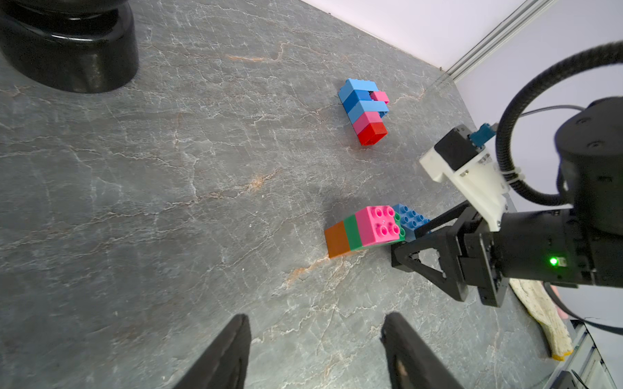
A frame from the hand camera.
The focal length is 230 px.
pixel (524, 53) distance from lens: 63 cm
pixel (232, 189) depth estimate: 24 cm
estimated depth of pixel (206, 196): 22 cm
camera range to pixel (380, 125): 36 cm
